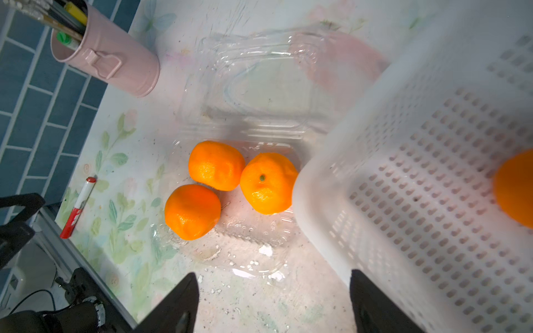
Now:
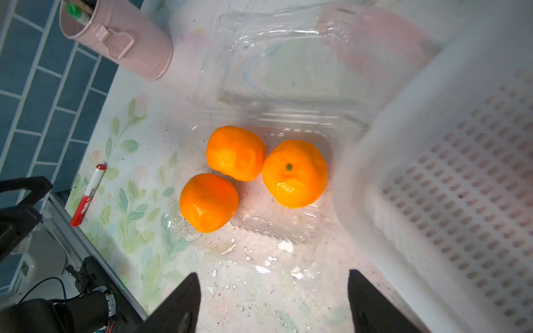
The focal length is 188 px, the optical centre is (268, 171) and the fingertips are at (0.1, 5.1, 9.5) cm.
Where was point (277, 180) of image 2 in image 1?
[252, 189]
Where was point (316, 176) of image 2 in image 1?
[287, 185]
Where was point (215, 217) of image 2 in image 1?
[197, 225]
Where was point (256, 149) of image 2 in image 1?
[233, 162]
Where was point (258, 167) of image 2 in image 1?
[236, 177]
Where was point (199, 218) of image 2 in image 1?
[182, 227]
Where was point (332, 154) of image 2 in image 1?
[299, 165]
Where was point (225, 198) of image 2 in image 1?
[207, 207]
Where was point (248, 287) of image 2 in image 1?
[232, 290]
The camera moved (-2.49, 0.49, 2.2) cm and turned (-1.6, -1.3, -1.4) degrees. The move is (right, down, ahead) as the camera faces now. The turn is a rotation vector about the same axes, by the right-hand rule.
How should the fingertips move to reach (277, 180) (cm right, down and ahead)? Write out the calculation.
Same point in image 1: (252, 189)
Lens distortion: small
Corrected for the turn = (252, 189) rotated by (1.6, 1.3, 1.4) degrees = (256, 183)
Disparity in x = 256 - 277 = -21 px
Pixels from centre = 256 - 268 = -12 px
Depth = (focal length * move right - pixels from centre * move ahead) / disparity = (188 * (-2.49) - (-12) * 2.2) / (-21) = (-468.12 - (-26.4)) / (-21) = -441.72 / (-21) = 21.0 cm
Right of the camera = (x - centre x) * depth / focal length = (277 - 268) * 21.0 / 188 = 1.0 cm
Down from the camera = (y - centre y) * depth / focal length = (180 - 171) * 21.0 / 188 = 1.0 cm
From the fingertips = (right, down, depth) - fingertips = (1.0, 1.0, 21.0) - (0.1, 5.1, 9.5) = (0.9, -4.1, 11.5) cm
Between the fingers? no
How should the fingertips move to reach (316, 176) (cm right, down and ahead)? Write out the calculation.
Same point in image 1: (287, 185)
Lens distortion: small
Corrected for the turn = (287, 185) rotated by (1.6, 1.3, 1.4) degrees = (291, 180)
Disparity in x = 291 - 316 = -25 px
Pixels from centre = 291 - 268 = 23 px
Depth = (focal length * move right - pixels from centre * move ahead) / disparity = (188 * (-2.49) - 23 * 2.2) / (-25) = (-468.12 - 50.6) / (-25) = -518.72 / (-25) = 20.7 cm
Right of the camera = (x - centre x) * depth / focal length = (316 - 268) * 20.7 / 188 = 5.3 cm
Down from the camera = (y - centre y) * depth / focal length = (176 - 171) * 20.7 / 188 = 0.6 cm
From the fingertips = (right, down, depth) - fingertips = (5.3, 0.6, 20.7) - (0.1, 5.1, 9.5) = (5.2, -4.5, 11.2) cm
Between the fingers? no
